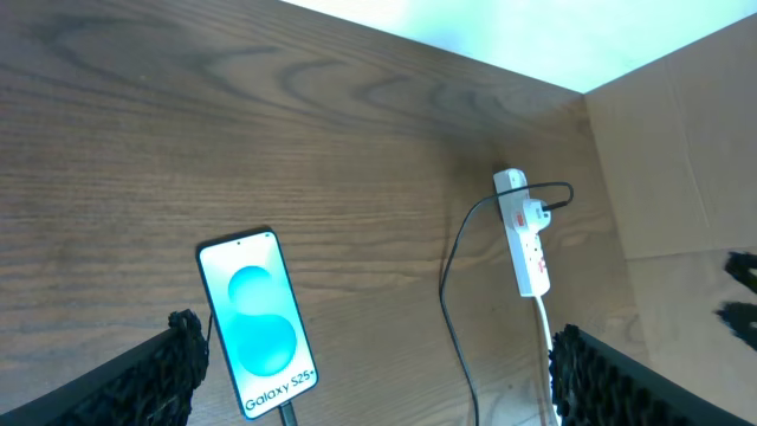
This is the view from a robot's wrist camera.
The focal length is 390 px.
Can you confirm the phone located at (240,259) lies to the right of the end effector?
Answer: no
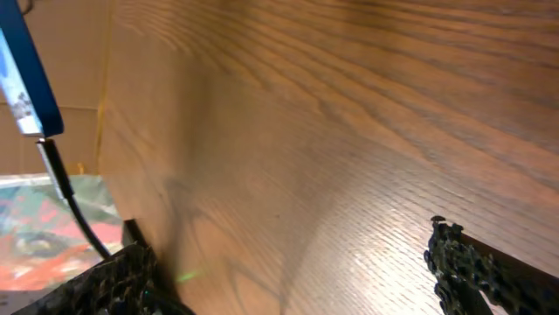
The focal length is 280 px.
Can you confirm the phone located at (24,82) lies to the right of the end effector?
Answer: no
